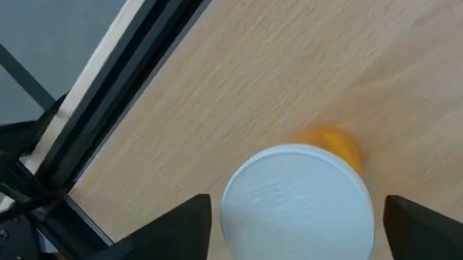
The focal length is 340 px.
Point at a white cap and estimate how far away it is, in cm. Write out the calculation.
Pixel: (296, 232)
Edges: (231, 253), (366, 186)
Size in pixels = sqrt((366 - 231)**2 + (253 - 186)**2) = 151 px
Real size ~ 4.3 cm
Depth = focal length * real size / size in pixels = 340 * 4.3 / 151 = 9.7 cm
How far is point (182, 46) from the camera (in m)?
0.159
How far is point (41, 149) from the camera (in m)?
0.242
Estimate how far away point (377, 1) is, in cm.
13.5
